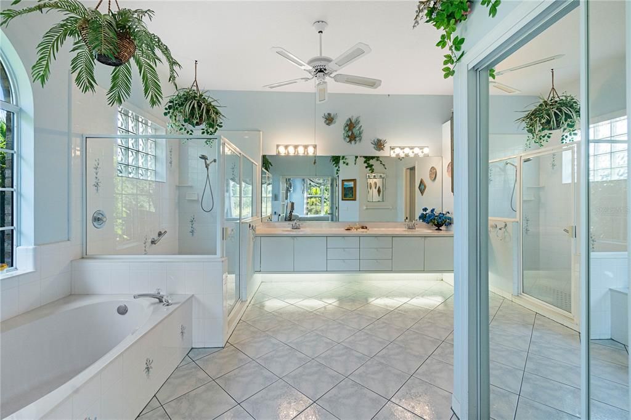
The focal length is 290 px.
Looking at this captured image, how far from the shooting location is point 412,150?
4434 mm

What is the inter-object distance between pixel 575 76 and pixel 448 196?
139 inches

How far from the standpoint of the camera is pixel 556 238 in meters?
1.13

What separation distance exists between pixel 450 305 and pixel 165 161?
3.38 metres

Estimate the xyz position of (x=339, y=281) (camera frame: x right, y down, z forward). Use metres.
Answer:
(0.35, 1.04, 4.24)

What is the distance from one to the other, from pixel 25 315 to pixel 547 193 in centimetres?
288

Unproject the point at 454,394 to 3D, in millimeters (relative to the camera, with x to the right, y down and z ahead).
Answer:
(783, 1040, 1642)

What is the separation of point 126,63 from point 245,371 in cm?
199

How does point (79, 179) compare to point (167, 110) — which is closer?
point (79, 179)

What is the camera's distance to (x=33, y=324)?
1721mm

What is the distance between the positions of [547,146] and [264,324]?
2565mm

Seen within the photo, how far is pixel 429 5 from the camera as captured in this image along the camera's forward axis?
1524 millimetres

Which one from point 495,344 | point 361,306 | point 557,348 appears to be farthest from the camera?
point 361,306

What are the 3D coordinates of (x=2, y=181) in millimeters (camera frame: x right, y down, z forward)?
(-1971, -176, 1832)

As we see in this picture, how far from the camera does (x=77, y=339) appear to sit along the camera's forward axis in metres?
1.94

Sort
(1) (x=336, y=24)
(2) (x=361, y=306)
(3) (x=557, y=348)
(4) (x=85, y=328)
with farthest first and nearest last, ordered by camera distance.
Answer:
(2) (x=361, y=306)
(1) (x=336, y=24)
(4) (x=85, y=328)
(3) (x=557, y=348)

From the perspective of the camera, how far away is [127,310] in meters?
2.10

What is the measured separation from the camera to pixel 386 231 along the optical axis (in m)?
4.20

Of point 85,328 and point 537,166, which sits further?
point 85,328

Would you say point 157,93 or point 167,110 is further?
point 167,110

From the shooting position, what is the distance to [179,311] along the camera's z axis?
6.98 feet

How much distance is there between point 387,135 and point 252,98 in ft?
6.82

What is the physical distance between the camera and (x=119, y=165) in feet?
8.49
